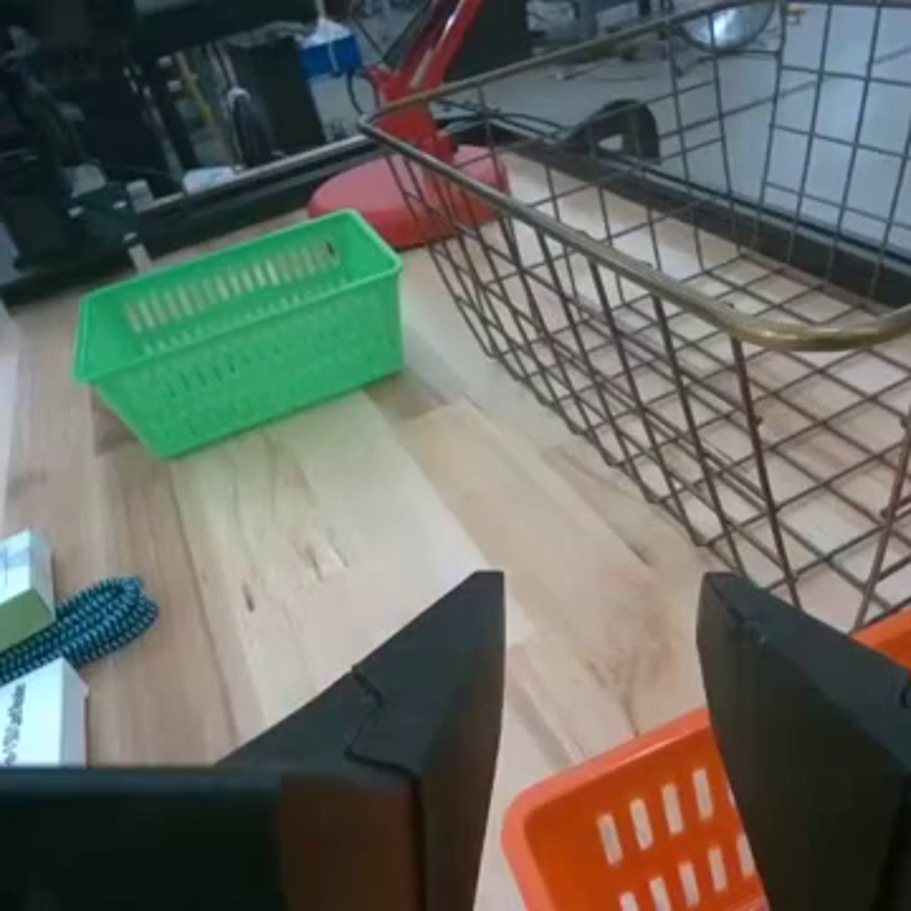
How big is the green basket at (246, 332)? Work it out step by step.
Physical size ≈ 13.9 cm
Edges: (94, 386), (396, 286)
Size in the image = √((396 − 94)² + (386 − 286)²) = 318 px
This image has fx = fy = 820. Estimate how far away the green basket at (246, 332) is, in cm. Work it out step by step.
Distance = focal length × physical size ÷ size in the image = 820 × 13.9 ÷ 318 = 35.8 cm
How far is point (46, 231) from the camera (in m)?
0.60
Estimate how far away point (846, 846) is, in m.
0.07
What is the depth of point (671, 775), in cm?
15.4
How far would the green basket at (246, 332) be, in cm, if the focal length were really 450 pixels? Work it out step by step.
Distance = focal length × physical size ÷ size in the image = 450 × 13.9 ÷ 318 = 19.7 cm
